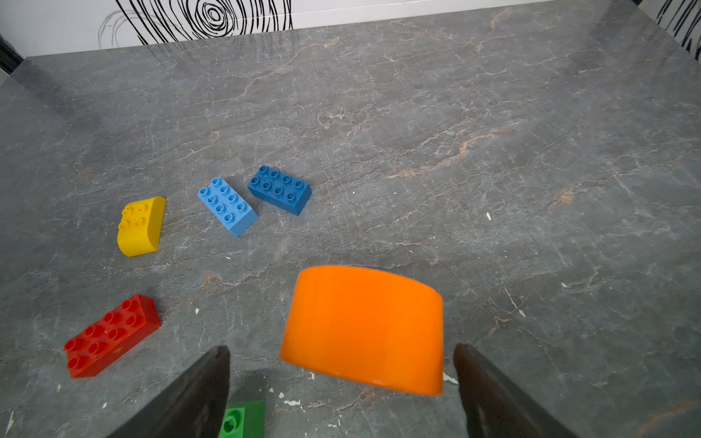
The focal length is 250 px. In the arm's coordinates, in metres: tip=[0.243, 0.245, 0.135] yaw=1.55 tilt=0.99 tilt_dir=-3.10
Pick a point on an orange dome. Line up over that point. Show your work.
Orange dome: at (364, 329)
Going straight down, the gripper lands at: (345, 358)
Gap right in the image ≈ 0.008 m
Gap up in the image ≈ 0.006 m
Image right, in the arm's axes = (cos(yaw), sin(yaw)) = (cos(1.55), sin(1.55)) = (0.021, 1.000)
Image up, in the arm's axes = (-sin(yaw), cos(yaw)) = (-1.000, 0.021)
Move = gap right × image right + gap up × image up = 0.008 × (0.021, 1.000) + 0.006 × (-1.000, 0.021) = (-0.006, 0.008) m
Target = tip + move = (0.243, 0.245) + (-0.006, 0.008) = (0.237, 0.253) m
Distance to move = √((-0.006)² + 0.008²) = 0.010 m
Already lined up (within 0.02 m)? 0.010 < 0.02, so yes
